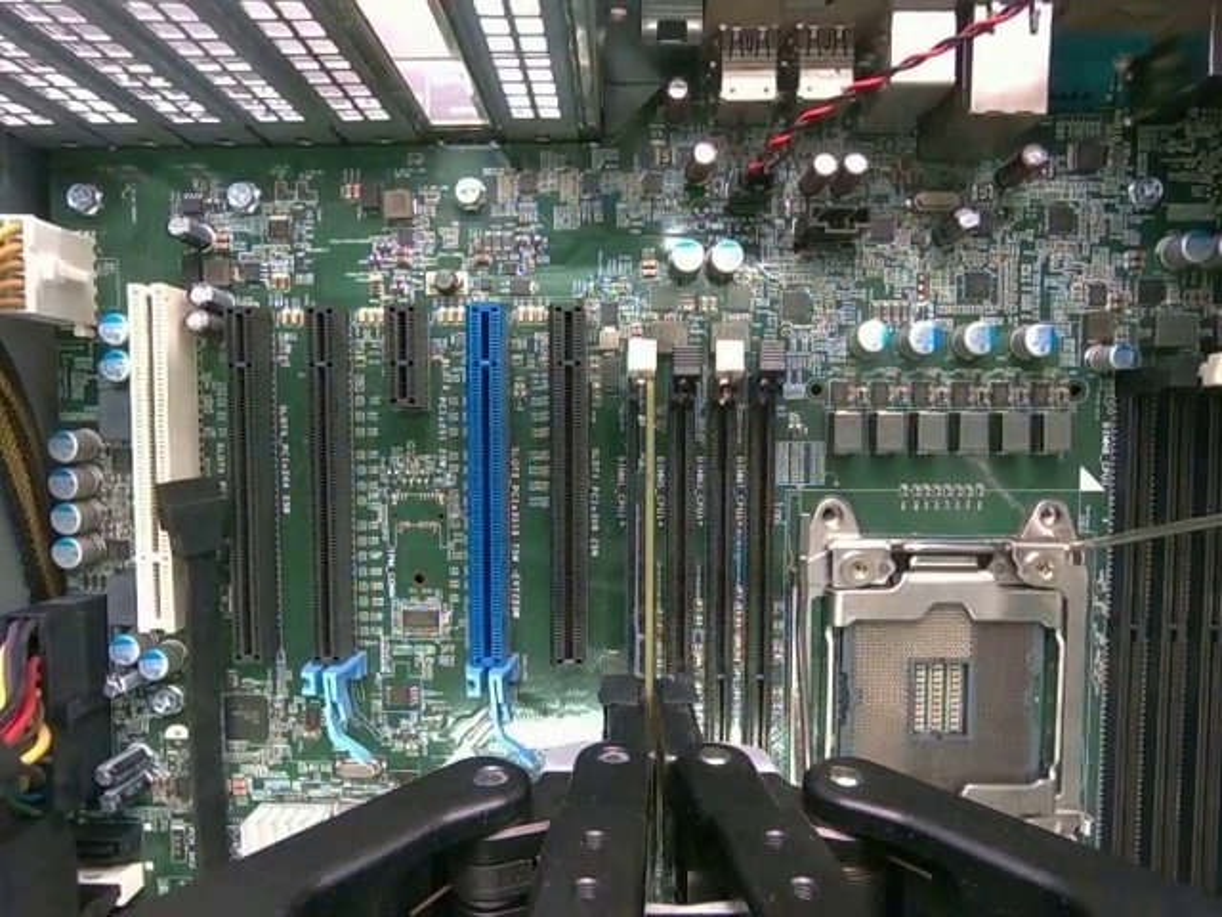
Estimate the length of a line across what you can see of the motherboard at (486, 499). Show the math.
Physical span ≈ 26.5 cm
Opposite edges: (98, 520), (1112, 466)
Apparent span = √((1112 - 98)² + (520 - 466)²) = 1015 px
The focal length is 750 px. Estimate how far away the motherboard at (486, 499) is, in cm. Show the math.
Distance from the camera = focal length · physical span / apparent span = 750 · 26.5 / 1015 = 19.6 cm
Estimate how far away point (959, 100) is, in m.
0.163
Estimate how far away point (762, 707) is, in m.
0.195
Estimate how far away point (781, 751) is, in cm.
19.5
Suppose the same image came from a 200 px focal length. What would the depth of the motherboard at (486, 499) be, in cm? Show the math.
Distance from the camera = focal length · physical span / apparent span = 200 · 26.5 / 1015 = 5.2 cm
